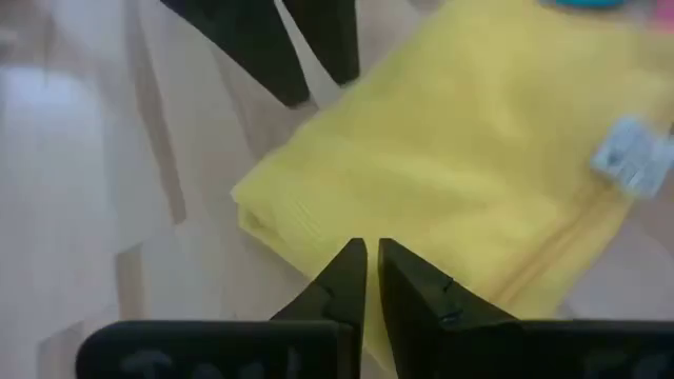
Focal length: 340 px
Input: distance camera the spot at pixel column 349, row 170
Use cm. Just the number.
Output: 15.2
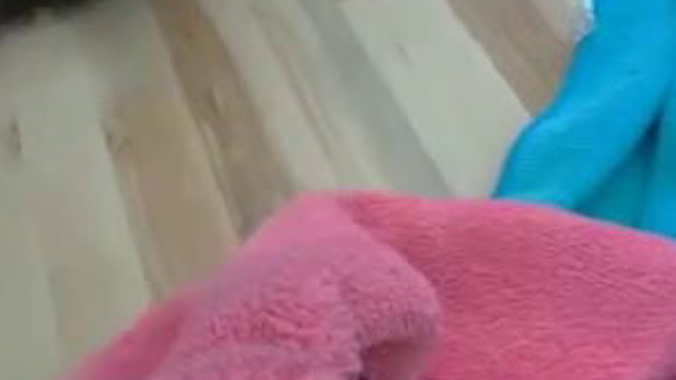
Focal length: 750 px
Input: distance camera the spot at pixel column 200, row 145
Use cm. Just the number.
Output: 34.7
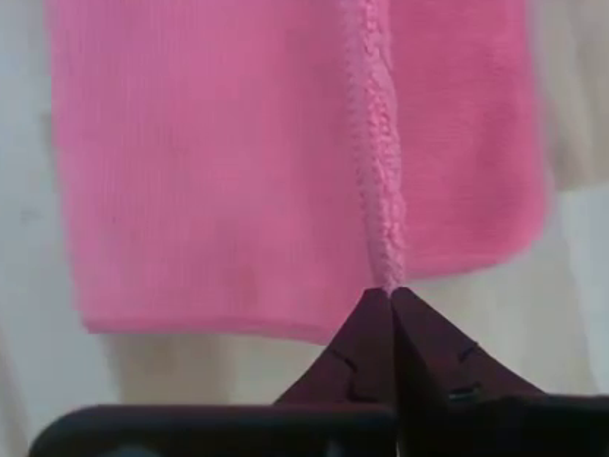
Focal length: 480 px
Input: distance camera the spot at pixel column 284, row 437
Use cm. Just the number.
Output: 3.5
